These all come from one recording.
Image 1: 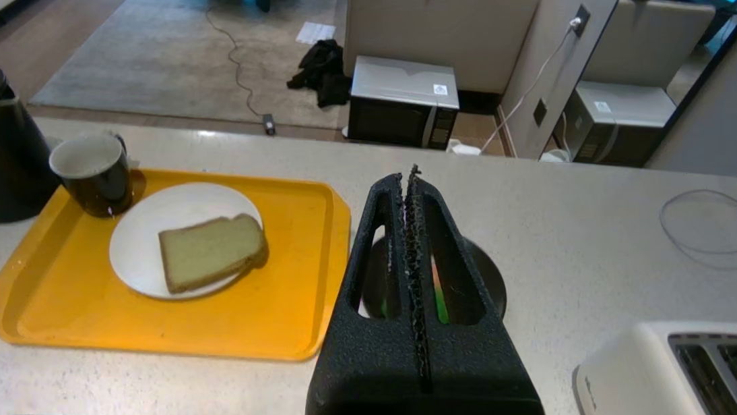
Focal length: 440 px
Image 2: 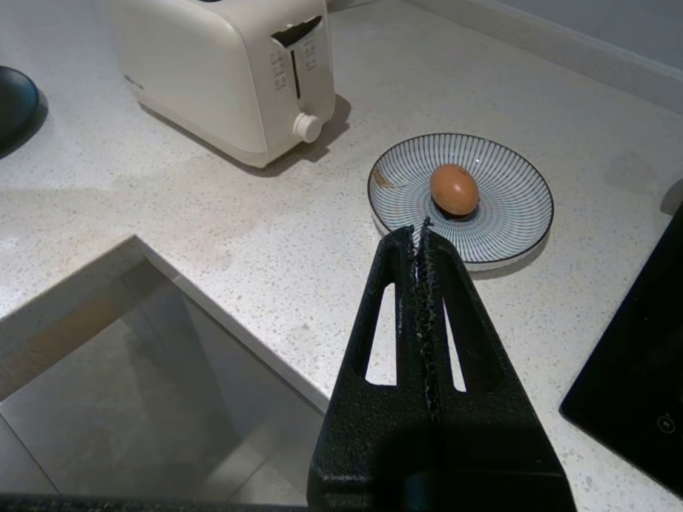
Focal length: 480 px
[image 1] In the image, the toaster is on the right.
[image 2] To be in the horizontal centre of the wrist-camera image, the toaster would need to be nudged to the right.
